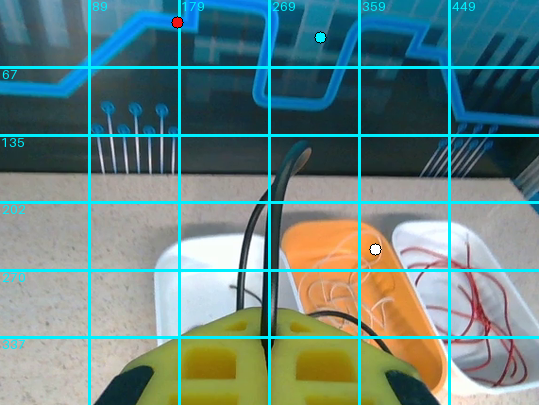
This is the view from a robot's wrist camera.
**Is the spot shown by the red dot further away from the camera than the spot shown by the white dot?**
No

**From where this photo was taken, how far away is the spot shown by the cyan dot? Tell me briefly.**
Approximately 0.492m.

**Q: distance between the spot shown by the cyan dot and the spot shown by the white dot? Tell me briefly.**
0.311m or so.

